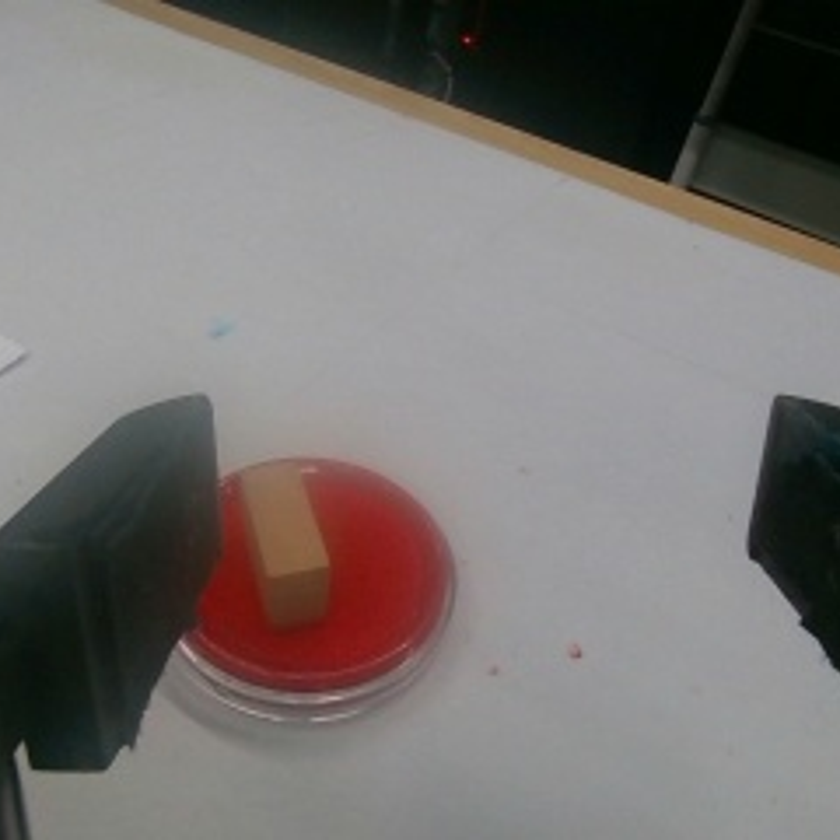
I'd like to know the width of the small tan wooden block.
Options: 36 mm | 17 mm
17 mm

